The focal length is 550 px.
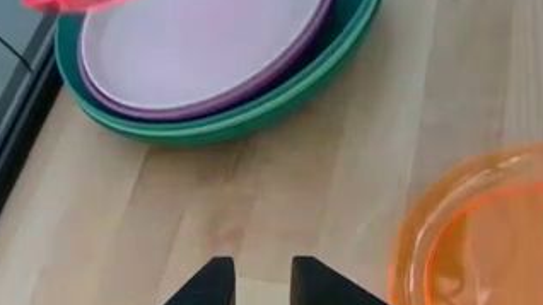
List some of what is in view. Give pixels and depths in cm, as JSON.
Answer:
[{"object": "white plate", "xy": [207, 21], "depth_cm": 40.4}]

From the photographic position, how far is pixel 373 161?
0.352m

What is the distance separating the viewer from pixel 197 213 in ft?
1.201

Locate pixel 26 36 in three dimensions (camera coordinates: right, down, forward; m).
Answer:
(-0.966, -0.458, 2.119)

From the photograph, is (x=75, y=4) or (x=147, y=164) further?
(x=147, y=164)

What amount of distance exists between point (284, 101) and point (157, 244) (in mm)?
125

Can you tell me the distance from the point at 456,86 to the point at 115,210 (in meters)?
0.243

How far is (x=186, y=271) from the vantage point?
1.128ft

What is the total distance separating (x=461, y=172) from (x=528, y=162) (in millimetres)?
35

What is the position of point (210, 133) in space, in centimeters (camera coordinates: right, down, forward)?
(-3.9, -1.2, 34.8)

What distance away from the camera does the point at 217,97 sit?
13.30 inches

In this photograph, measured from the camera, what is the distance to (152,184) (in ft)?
1.277

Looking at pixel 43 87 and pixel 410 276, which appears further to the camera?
pixel 43 87

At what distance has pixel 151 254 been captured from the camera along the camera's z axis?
35.8 cm

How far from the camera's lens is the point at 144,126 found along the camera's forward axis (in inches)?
14.01

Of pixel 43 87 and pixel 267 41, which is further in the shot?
pixel 43 87

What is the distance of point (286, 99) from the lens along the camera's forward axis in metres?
0.343

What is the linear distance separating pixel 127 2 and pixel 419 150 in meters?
0.250
